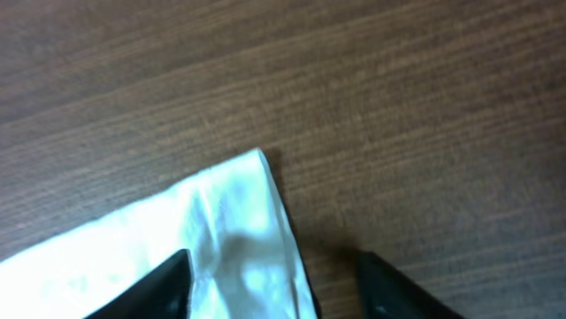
The along-axis distance from the fingertips to the white cloth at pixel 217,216 works out to 2 centimeters.
With respect to the fingers, the white cloth is located on the left.
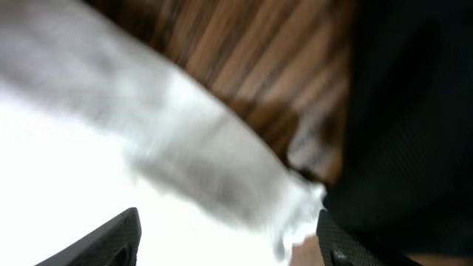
With respect to the fingers, the white fabric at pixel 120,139 is located on the left.
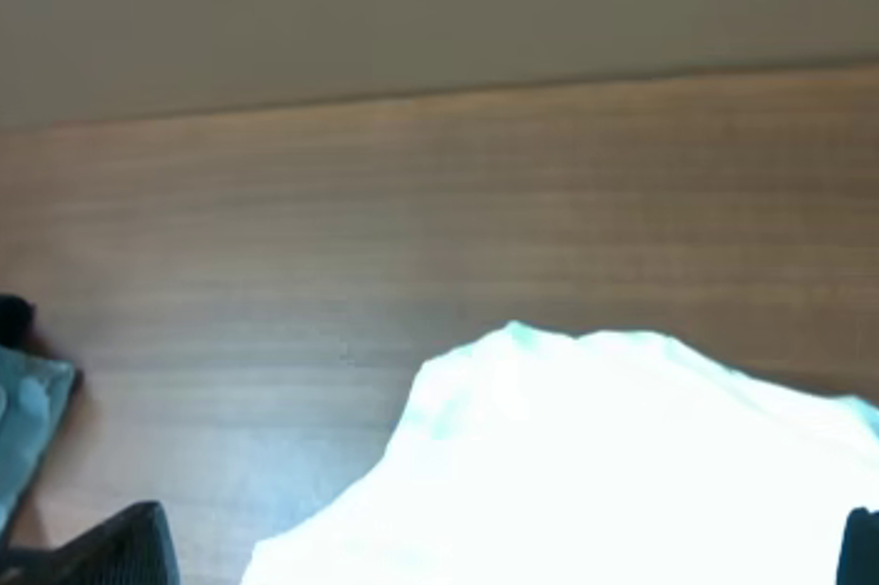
With respect to the fingers, the white garment at pixel 578,546 is located on the right.
